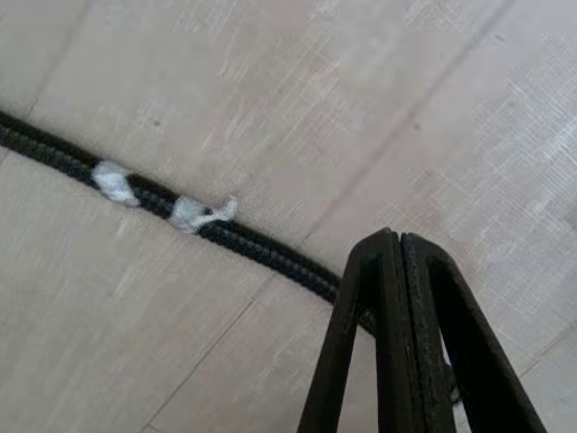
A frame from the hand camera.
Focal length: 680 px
**Pixel (516, 244) is how far from the camera? Tell me briefly.**
I'd estimate 48 cm.

**How far away from the viewer does pixel (42, 170) sit? Tell me briefly.**
The camera is 51 cm from pixel (42, 170).

**camera to pixel (139, 214) distance pls
Tell me briefly.**
Estimated at 51 cm.

**Distance of pixel (176, 226) from the lens? Tell me briefly.**
Depth: 51 cm.

**Distance of pixel (509, 104) from the lens? Tell me briefly.**
I'd estimate 45 cm.

**Please report the distance between the lens and pixel (92, 134). Tell me briefly.**
Its depth is about 50 cm.

